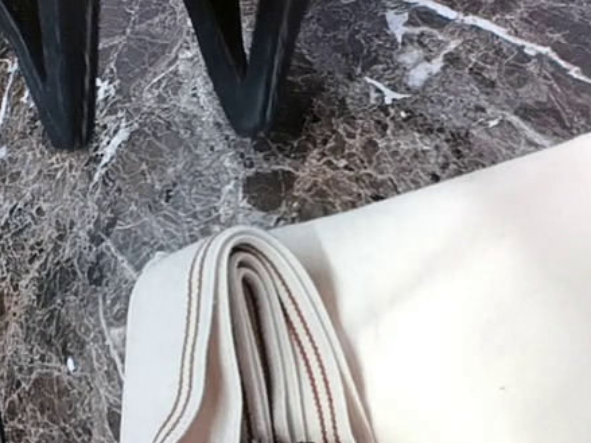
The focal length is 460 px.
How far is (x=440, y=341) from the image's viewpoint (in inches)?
3.85

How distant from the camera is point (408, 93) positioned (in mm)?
144

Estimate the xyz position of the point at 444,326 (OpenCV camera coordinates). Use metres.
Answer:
(0.034, 0.023, 0.099)

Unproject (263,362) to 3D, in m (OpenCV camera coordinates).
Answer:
(-0.007, 0.032, 0.101)

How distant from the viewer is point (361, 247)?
0.378 feet

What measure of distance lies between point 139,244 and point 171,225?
14 mm

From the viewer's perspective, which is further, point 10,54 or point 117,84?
point 10,54

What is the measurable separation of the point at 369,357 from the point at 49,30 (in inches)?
4.04

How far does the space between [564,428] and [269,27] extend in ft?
0.391

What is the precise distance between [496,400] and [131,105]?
0.177 metres

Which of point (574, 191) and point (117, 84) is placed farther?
point (117, 84)

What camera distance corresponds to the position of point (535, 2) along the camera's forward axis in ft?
0.484

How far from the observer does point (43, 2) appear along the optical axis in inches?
3.20

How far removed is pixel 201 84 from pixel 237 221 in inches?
2.77

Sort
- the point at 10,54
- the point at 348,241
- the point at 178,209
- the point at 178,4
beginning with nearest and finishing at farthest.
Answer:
the point at 348,241, the point at 178,209, the point at 178,4, the point at 10,54

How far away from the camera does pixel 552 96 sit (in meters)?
0.127

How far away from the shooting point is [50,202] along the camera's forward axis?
17.8 cm

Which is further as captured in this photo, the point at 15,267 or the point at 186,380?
the point at 15,267

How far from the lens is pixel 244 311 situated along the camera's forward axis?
10.2 centimetres

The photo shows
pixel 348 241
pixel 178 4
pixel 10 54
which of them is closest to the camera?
pixel 348 241

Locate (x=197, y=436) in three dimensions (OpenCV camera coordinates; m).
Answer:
(-0.020, 0.043, 0.084)

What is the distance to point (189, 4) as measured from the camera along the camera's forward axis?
0.455 feet
